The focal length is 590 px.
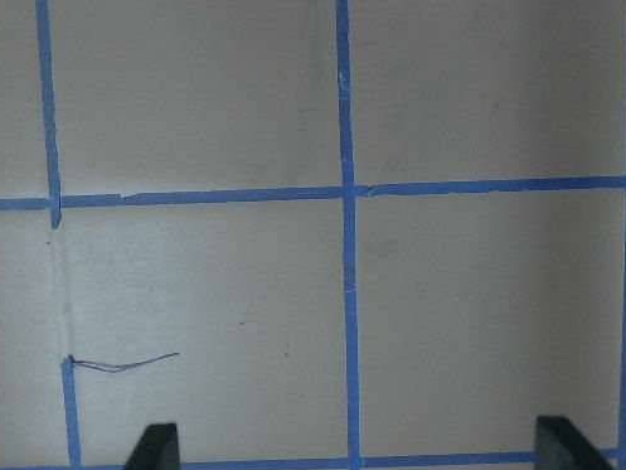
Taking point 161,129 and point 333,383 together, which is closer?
point 161,129

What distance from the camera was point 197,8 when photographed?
46.9 centimetres

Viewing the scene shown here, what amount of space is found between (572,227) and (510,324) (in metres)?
0.097

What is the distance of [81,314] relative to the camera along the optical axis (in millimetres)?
504

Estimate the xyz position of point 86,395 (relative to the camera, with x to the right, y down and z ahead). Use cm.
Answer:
(-19.8, 14.0, 51.4)

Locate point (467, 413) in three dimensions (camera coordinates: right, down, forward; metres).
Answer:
(0.136, 0.157, 0.519)

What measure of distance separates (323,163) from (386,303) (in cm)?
13.1

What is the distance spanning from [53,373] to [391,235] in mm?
316

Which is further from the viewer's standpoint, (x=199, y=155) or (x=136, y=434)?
(x=136, y=434)

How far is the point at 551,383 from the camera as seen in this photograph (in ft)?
1.691

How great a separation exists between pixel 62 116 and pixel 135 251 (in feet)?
0.414

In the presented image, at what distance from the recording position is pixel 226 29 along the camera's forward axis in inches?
18.56

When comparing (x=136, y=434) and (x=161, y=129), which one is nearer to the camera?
(x=161, y=129)

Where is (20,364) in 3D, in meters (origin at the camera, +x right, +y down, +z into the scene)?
(-0.254, 0.113, 0.510)

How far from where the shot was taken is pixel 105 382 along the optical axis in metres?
0.512

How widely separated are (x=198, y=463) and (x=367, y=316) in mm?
199

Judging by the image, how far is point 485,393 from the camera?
1.694 ft

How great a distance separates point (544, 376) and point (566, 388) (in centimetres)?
2.3

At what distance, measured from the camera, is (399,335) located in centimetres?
50.8

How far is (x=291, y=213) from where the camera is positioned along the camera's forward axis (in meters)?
0.493

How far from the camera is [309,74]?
477mm
